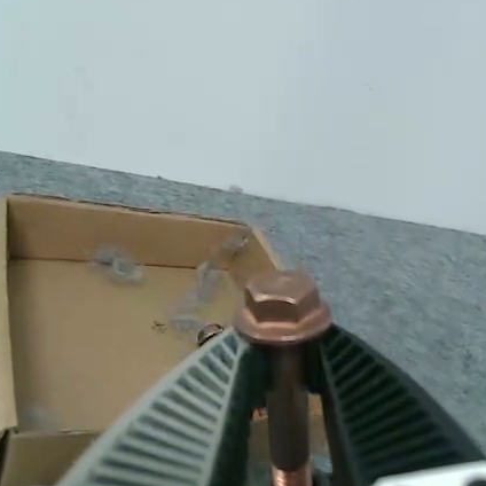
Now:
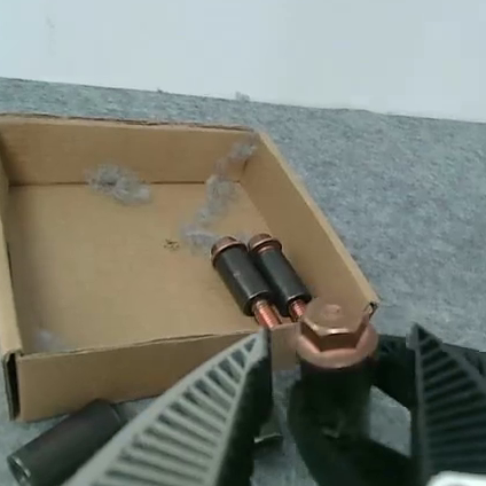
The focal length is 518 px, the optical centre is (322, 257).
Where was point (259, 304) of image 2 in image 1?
hidden
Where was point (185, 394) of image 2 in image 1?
on the gripper
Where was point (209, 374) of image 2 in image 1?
on the gripper
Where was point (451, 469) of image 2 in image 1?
on the gripper
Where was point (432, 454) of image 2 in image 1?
on the gripper
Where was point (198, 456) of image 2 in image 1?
on the gripper
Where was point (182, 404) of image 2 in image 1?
on the gripper
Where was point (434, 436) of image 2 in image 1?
on the gripper
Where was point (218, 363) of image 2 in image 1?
on the gripper
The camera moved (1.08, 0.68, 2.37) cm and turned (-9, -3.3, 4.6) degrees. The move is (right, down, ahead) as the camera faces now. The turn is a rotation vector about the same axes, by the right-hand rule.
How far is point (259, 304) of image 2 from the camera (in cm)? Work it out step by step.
Match in image 1: hidden, so can't triangulate
Estimated depth ≈ 29.7 cm
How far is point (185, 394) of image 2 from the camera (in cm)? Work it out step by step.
Match in image 1: it moves with the camera, so can't triangulate
Estimated depth ≈ 10.0 cm
